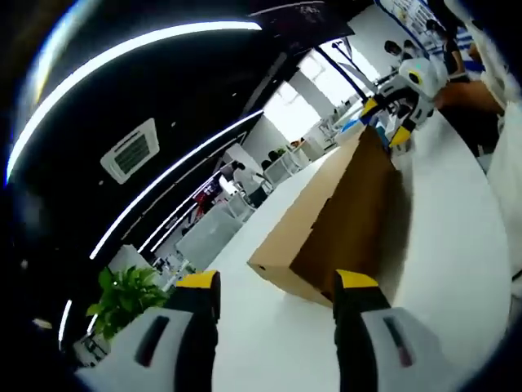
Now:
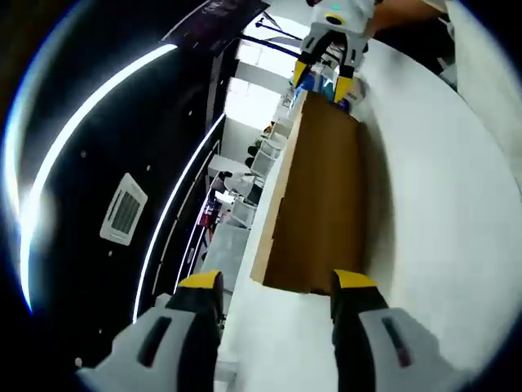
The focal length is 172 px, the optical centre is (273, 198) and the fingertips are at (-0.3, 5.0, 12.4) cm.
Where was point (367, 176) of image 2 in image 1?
[389, 214]
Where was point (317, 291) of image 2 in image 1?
[322, 294]
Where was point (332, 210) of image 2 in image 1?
[356, 229]
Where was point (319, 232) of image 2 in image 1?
[341, 243]
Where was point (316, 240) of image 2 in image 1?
[337, 249]
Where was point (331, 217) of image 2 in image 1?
[354, 235]
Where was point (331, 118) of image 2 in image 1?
[373, 157]
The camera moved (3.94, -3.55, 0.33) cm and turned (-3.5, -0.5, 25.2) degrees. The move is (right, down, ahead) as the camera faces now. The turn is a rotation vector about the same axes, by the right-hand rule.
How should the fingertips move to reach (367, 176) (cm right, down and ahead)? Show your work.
In image 1: (389, 214)
Lens distortion: too large to triangulate
Estimated depth ≈ 22.1 cm
Right of the camera ≈ 13.6 cm
Down from the camera ≈ -3.1 cm
From the fingertips = (right, down, depth) − fingertips = (13.6, -3.1, 22.1) − (-0.3, 5.0, 12.4) = (13.9, -8.1, 9.7) cm
Between the fingers? no
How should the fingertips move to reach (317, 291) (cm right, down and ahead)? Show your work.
In image 1: (322, 294)
Lens distortion: too large to triangulate
Estimated depth ≈ 14.0 cm
Right of the camera ≈ 4.1 cm
Down from the camera ≈ 8.7 cm
From the fingertips = (right, down, depth) − fingertips = (4.1, 8.7, 14.0) − (-0.3, 5.0, 12.4) = (4.4, 3.7, 1.6) cm
Between the fingers? no
